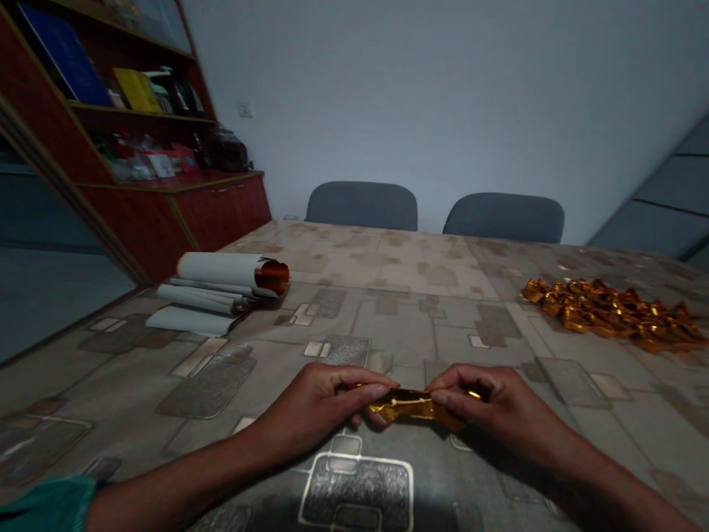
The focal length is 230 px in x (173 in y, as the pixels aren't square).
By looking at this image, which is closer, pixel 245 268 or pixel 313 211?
pixel 245 268

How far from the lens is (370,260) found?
1.882ft

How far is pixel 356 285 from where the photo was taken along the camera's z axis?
0.475 metres

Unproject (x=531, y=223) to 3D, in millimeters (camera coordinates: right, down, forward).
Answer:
(599, -192, 719)

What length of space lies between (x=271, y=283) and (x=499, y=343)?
15.69 inches

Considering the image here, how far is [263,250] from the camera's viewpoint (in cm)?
60.7

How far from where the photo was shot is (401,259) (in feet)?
1.891

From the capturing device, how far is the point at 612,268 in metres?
0.554

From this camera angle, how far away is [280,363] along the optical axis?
319mm

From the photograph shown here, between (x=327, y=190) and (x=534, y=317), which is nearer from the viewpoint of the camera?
(x=534, y=317)

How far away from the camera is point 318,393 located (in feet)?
0.670

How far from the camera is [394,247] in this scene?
0.651 meters

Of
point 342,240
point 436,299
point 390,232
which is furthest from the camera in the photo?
point 390,232

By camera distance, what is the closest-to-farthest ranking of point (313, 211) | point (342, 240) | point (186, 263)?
point (186, 263)
point (342, 240)
point (313, 211)

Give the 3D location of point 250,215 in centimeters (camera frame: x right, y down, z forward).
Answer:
(-68.0, -44.8, 162.8)

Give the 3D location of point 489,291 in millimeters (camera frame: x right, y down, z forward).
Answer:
(284, 71, 460)

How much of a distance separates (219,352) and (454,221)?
30.50 inches

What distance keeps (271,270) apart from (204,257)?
0.322ft

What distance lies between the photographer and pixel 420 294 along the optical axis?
450mm

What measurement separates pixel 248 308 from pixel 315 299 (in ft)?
0.348

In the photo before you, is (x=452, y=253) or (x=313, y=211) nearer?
(x=452, y=253)

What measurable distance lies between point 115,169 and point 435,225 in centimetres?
159.9

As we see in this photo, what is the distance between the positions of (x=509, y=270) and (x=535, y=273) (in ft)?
0.203
